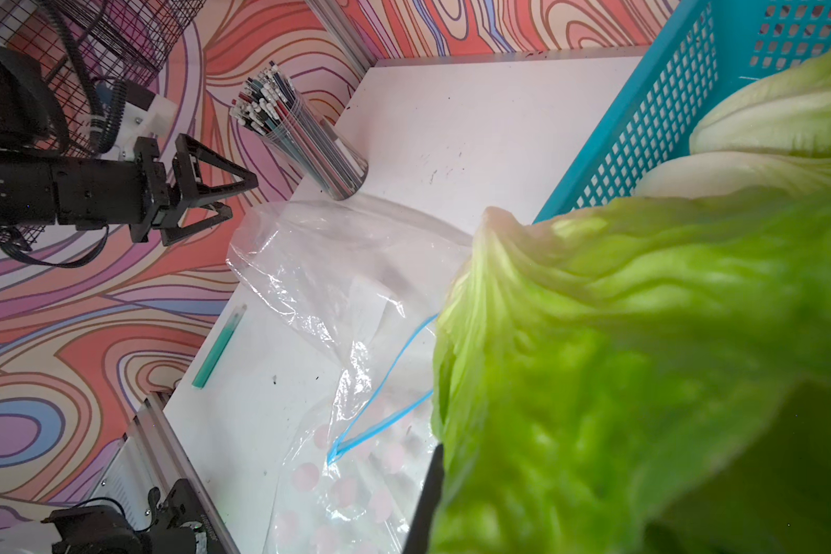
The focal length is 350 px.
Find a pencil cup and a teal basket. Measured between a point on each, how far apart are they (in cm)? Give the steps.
Pencil cup: pixel (305, 137), depth ≈ 49.7 cm
Teal basket: pixel (770, 7), depth ≈ 30.7 cm
Gap across the image ≈ 49.0 cm
Depth gap = 49.7 - 30.7 = 19.0 cm
Distance = √(gap across the image² + depth gap²) = √(49.0² + 19.0²) = 52.6 cm
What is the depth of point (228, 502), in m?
0.443
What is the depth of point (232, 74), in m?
0.597
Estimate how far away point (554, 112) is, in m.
0.461
